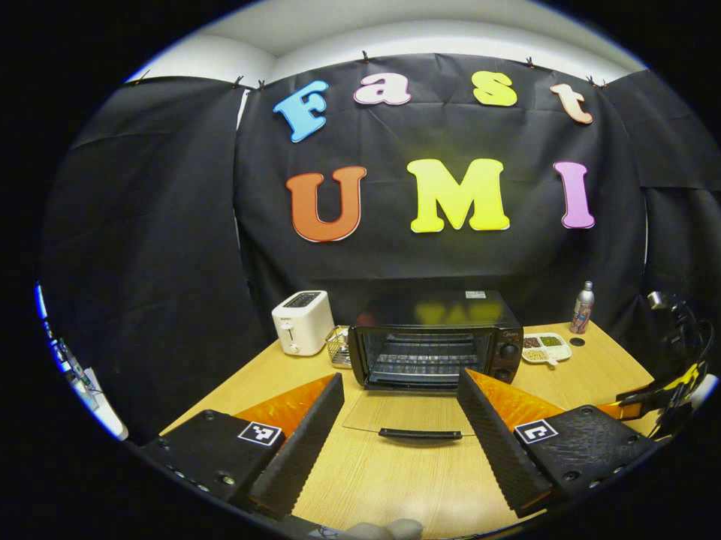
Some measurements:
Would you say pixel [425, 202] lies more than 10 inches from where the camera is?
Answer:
Yes
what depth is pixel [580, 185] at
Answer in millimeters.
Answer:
Looks like 520 millimeters.
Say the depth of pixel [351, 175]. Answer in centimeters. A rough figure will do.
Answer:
Its depth is about 78 centimeters.
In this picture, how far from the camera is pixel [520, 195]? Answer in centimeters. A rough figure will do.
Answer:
Around 63 centimeters.
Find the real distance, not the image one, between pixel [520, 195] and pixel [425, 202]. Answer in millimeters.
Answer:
Estimated: 333 millimeters.
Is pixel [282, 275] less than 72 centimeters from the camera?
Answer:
No
